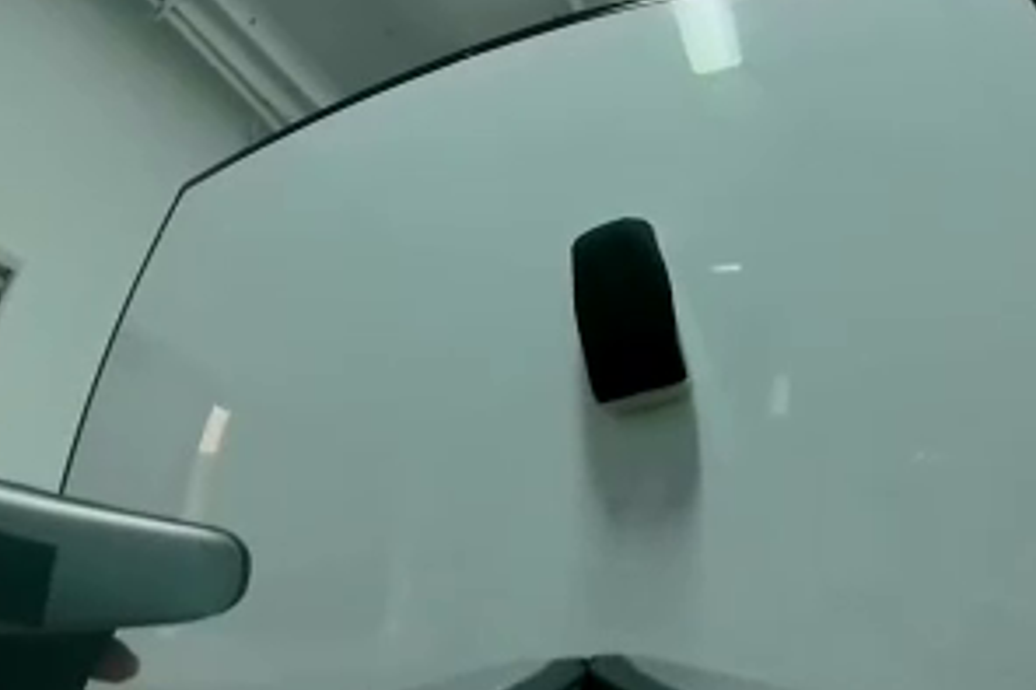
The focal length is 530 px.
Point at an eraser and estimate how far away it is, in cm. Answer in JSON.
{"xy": [628, 313], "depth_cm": 28.0}
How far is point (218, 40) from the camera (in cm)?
147.8
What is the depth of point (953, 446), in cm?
22.6
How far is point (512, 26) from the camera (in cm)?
215.2
